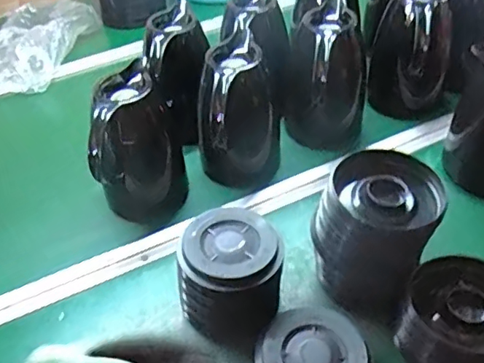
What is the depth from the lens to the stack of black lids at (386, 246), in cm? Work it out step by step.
Opposite edges: (408, 154), (337, 303)
Actual size parallel to the image plane: about 19.5 cm
Size in pixels = sqrt((408 - 337)^2 + (303 - 154)^2) = 165 px
Focal length: about 530 px
Distance from the camera = focal length * actual size / size in pixels = 530 * 19.5 / 165 = 62.6 cm
